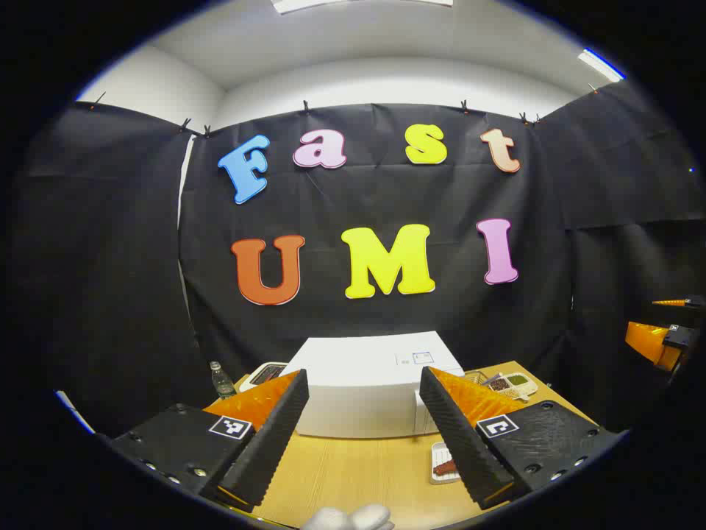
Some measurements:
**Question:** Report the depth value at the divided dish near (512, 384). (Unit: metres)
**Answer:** About 0.51 m

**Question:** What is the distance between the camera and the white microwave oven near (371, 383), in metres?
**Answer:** About 0.38 m

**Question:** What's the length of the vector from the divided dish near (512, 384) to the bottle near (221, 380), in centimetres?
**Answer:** About 86 cm

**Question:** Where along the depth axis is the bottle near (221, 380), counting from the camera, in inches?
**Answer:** About 20 in

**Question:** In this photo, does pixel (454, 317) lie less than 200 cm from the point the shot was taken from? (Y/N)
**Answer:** Y

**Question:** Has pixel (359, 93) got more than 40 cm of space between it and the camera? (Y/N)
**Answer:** Y

